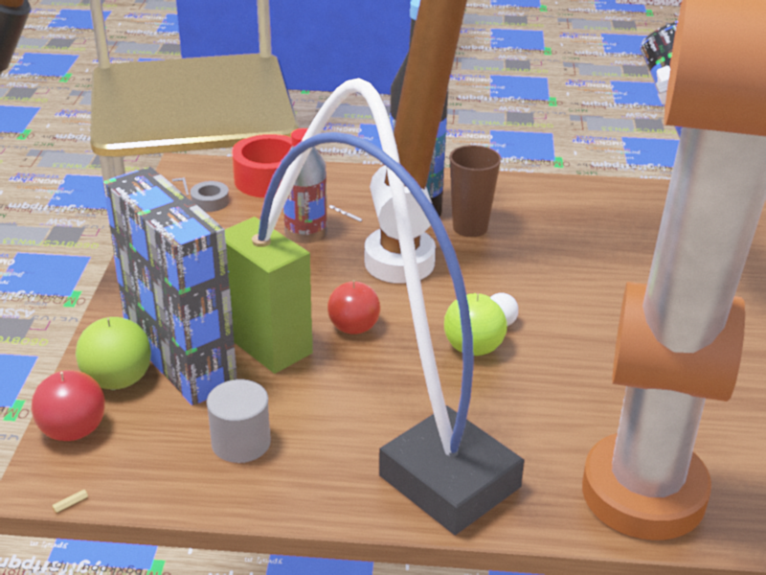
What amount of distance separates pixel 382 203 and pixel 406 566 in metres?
0.89

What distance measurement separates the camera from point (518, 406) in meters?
1.22

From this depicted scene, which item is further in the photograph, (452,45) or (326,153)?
(326,153)

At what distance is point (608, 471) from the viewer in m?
1.09

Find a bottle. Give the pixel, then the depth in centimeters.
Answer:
(306, 198), 143.2 centimeters

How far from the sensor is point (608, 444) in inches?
44.06

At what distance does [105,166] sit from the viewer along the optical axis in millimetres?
2317

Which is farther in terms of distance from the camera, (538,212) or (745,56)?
(538,212)

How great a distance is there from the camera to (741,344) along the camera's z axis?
94.1cm

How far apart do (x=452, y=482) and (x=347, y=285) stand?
32.3cm

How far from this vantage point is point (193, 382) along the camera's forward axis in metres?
1.19

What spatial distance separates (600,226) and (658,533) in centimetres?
56.5

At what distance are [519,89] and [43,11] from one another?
5.895 ft

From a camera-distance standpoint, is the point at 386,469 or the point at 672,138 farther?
the point at 672,138

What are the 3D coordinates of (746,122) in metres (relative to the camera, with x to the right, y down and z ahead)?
(0.241, -0.109, 0.732)

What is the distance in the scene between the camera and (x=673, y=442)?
3.343 feet

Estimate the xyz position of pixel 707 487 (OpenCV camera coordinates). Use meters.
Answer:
(0.314, 0.194, 1.072)

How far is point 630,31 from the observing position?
3.99 metres
